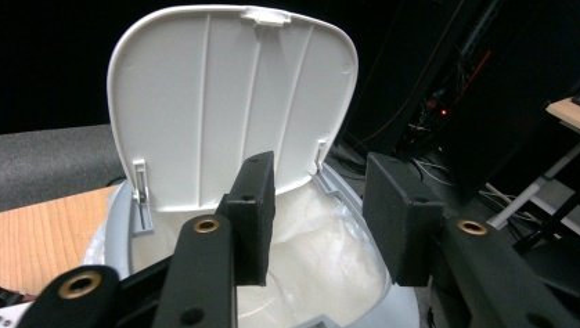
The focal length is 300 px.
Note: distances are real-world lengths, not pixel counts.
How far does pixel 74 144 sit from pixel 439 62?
1611 mm

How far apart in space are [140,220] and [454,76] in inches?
75.52

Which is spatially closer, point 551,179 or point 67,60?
point 67,60

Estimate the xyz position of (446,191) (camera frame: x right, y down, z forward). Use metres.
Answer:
(0.905, 0.160, 1.734)

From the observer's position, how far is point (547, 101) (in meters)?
1.118

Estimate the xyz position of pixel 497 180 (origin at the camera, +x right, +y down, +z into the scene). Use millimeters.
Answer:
(1161, 93, 1671)

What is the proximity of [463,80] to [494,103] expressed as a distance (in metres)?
0.289

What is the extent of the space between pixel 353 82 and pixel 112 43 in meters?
1.172

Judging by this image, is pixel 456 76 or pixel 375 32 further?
pixel 456 76

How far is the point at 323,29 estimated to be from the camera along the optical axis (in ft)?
0.622

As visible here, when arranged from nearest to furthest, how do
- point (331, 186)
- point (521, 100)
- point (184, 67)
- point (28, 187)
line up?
point (184, 67), point (331, 186), point (28, 187), point (521, 100)

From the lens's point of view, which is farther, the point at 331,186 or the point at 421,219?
the point at 331,186

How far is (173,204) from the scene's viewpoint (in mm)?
226

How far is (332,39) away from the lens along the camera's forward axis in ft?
0.648

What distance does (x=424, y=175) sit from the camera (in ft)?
5.937

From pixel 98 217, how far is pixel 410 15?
1222mm

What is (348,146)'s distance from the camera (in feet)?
5.457

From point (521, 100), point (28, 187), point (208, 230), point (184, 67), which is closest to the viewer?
point (208, 230)

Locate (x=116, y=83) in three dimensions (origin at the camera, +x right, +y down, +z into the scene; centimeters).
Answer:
(-9.0, -4.2, 15.5)

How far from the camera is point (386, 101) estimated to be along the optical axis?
4.504ft

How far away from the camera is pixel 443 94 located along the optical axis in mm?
1790

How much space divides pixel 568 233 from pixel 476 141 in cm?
57.6

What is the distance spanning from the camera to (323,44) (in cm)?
19.7
